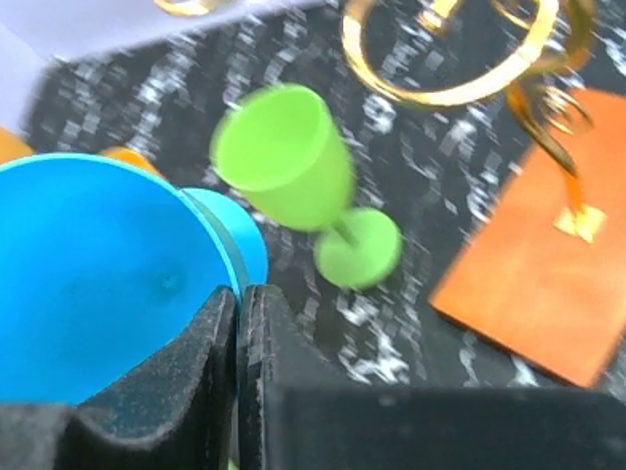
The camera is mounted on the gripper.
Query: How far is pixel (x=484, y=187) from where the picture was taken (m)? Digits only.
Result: 0.519
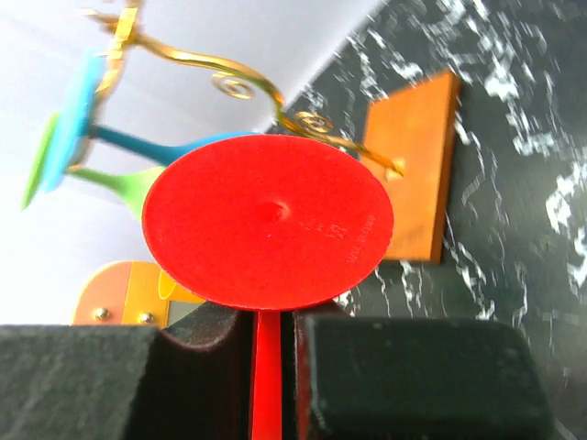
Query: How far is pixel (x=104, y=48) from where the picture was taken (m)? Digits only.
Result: 0.645
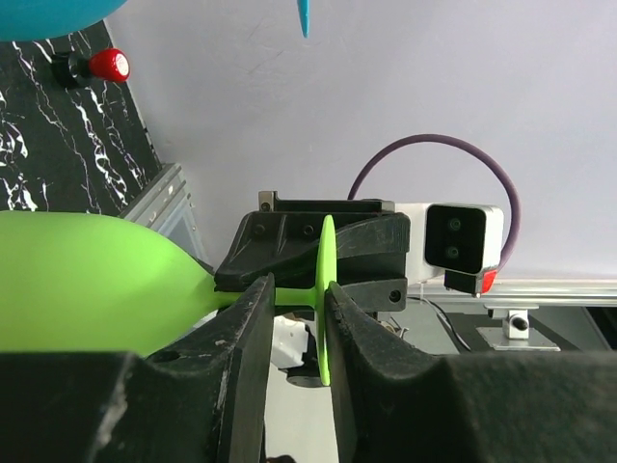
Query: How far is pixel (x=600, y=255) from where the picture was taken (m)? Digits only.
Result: 0.685
